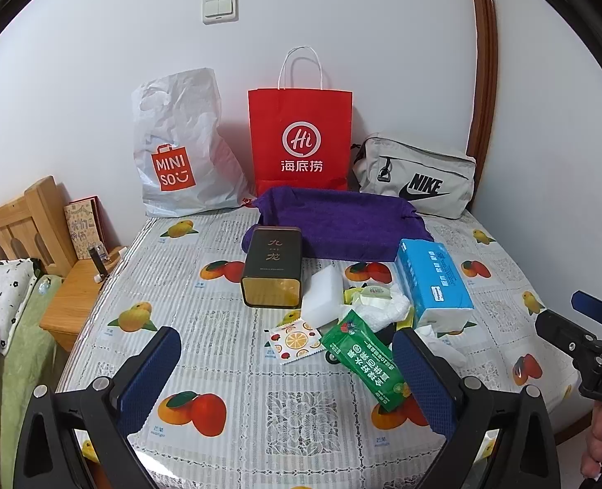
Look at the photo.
**Could you estimate how far pixel column 313, row 129 is from the camera? Answer in centimetres. Leave out the unit.**
52.0

**Give me the depth of pixel column 442, row 117. Answer in centimetres. Leave out the unit.**
64.2

**In this image, is pixel column 286, row 257 over 20 centimeters away from the camera? Return a boolean.**
True

**Need depth of pixel column 160, row 143 from the camera. Answer in centimetres. Leave out the unit.**
42.0

**Could you tell me how far apart pixel column 227, row 167 and pixel column 241, row 114 really are? Answer in centimetres. Leave out the unit.**
18.9

**Let me know the depth of pixel column 278, row 162. Answer in centimetres. Leave out the unit.**
56.9

